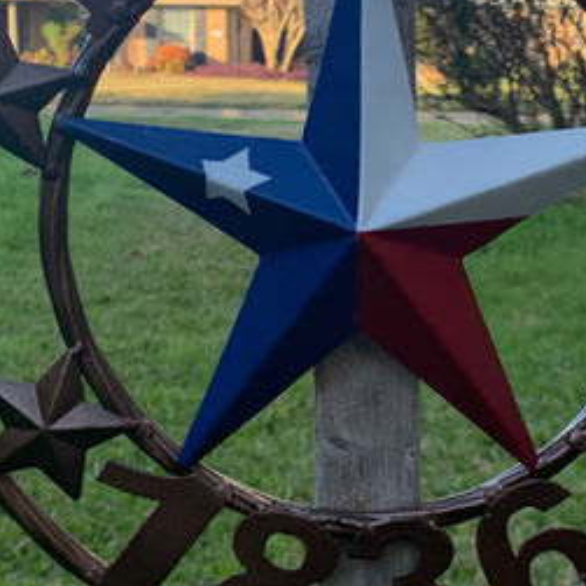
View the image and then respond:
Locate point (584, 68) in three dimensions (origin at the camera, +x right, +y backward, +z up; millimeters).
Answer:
(1989, -8355, 1527)

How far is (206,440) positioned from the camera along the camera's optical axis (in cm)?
137

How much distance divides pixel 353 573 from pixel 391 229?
0.43 meters

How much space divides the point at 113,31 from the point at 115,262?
18.1 feet

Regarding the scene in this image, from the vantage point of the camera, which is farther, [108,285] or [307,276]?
[108,285]

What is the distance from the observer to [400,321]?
1309 millimetres

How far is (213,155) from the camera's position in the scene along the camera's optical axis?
4.36ft

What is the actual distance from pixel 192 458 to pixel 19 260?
17.8 ft

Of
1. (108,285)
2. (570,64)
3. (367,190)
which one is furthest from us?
(570,64)

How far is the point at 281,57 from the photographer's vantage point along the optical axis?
1056 inches

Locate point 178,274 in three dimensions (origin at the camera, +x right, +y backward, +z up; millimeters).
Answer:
(-589, -6488, 98)

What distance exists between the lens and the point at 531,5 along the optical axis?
830 centimetres

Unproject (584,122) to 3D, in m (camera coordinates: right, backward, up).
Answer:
(1.99, -8.38, 1.16)

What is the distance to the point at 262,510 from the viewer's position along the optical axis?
1.39m

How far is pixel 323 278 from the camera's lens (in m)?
1.28

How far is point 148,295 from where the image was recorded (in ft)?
19.6

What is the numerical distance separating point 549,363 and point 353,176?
3.35 metres

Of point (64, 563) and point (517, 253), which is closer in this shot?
point (64, 563)

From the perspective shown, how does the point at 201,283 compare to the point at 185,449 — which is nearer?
the point at 185,449

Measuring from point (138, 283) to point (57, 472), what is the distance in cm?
487

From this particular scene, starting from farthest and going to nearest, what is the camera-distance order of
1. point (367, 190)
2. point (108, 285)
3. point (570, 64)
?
point (570, 64) → point (108, 285) → point (367, 190)

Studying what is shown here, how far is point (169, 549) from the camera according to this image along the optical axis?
1411 mm

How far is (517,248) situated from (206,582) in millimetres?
4042
